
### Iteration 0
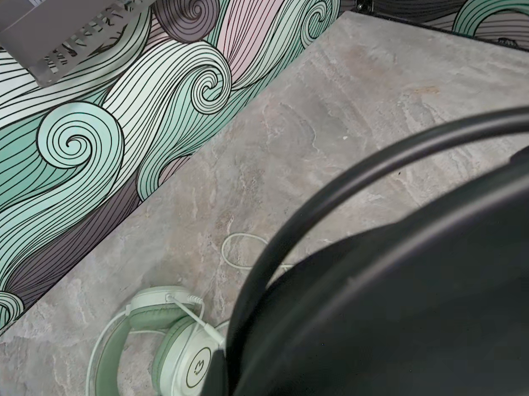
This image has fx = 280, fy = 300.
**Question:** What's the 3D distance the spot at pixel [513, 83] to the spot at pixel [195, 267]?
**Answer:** 64.2 centimetres

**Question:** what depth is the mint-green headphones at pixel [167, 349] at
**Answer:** 36.1 centimetres


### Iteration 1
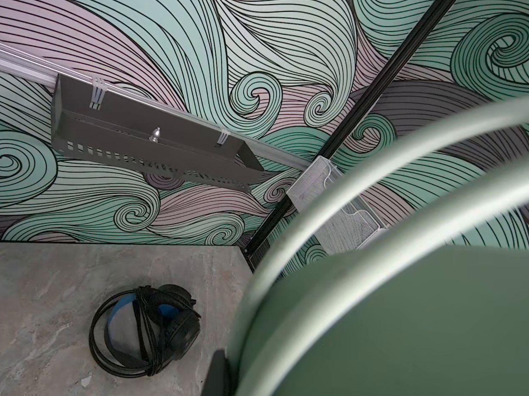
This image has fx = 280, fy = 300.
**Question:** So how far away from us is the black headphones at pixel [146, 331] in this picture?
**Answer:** 56.1 centimetres

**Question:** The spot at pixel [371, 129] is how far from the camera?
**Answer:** 85.7 centimetres

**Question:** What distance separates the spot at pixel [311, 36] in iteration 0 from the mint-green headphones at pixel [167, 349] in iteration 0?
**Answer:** 74.7 centimetres


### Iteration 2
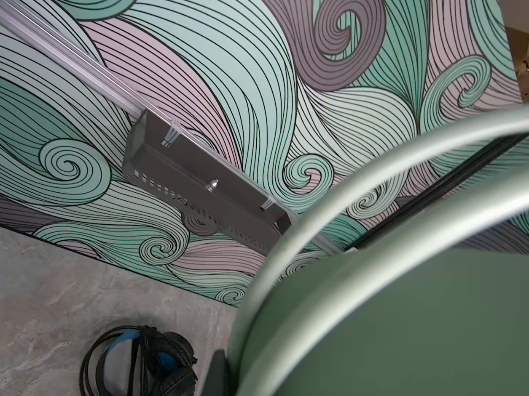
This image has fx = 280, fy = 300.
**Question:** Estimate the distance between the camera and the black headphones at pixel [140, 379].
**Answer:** 51.8 centimetres

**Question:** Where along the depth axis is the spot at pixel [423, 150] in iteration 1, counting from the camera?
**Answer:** 7.2 centimetres

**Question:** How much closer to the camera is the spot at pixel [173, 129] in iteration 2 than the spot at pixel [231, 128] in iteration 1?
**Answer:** 19.9 centimetres

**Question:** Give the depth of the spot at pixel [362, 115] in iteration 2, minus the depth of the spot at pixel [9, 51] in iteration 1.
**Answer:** 27.5 centimetres

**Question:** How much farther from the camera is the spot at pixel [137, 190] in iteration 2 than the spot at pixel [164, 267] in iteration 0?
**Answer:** 8.4 centimetres

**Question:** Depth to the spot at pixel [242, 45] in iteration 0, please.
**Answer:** 63.6 centimetres

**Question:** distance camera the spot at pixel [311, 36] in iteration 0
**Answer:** 76.2 centimetres

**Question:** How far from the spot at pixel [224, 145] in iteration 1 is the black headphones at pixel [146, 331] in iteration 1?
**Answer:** 42.0 centimetres

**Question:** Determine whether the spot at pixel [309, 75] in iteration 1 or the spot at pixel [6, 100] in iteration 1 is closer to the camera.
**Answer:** the spot at pixel [6, 100] in iteration 1

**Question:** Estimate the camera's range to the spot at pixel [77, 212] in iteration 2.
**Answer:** 59.9 centimetres

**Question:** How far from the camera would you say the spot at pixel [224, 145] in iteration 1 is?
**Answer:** 67.8 centimetres

